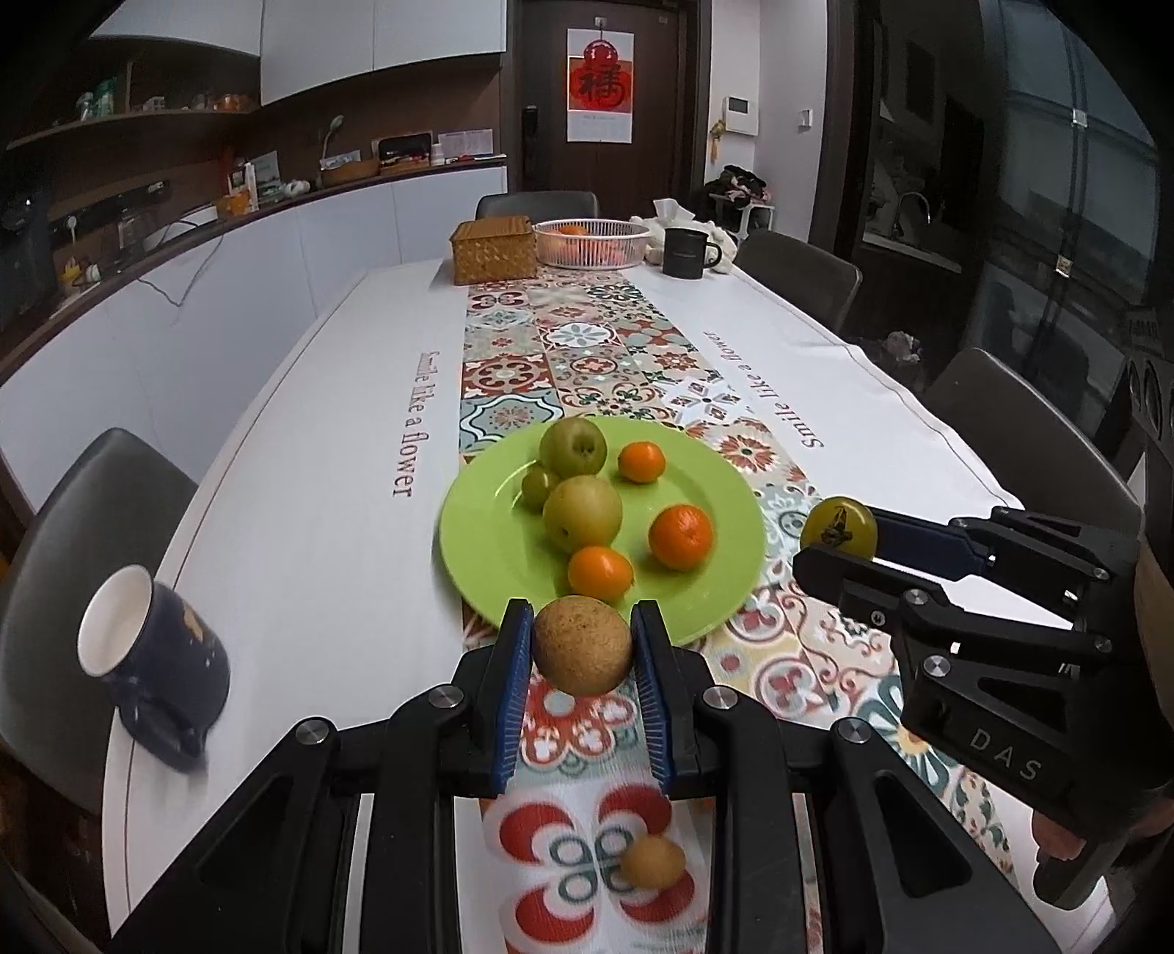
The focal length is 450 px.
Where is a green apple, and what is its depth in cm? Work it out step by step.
Position in the image: (574, 446)
Opposite edges: (538, 453), (606, 441)
Size in the image = √((606 - 538)² + (453 - 441)²) = 69 px
Actual size ≈ 5.0 cm
Distance = focal length · actual size / size in the image = 450 · 5.0 / 69 = 32.6 cm
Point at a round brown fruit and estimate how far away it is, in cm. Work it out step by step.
Position in the image: (582, 655)
Opposite edges: (533, 646), (632, 646)
Size in the image = 632 - 533 = 99 px
Actual size ≈ 2.4 cm
Distance = focal length · actual size / size in the image = 450 · 2.4 / 99 = 10.9 cm
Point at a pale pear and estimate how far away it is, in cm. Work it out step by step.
Position in the image: (582, 512)
Opposite edges: (542, 521), (622, 505)
Size in the image = √((622 - 542)² + (521 - 505)²) = 82 px
Actual size ≈ 5.0 cm
Distance = focal length · actual size / size in the image = 450 · 5.0 / 82 = 27.4 cm
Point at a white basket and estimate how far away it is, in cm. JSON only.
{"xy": [591, 243], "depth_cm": 78.1}
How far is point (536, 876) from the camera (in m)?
0.153
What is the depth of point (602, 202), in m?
1.983
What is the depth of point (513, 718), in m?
0.086
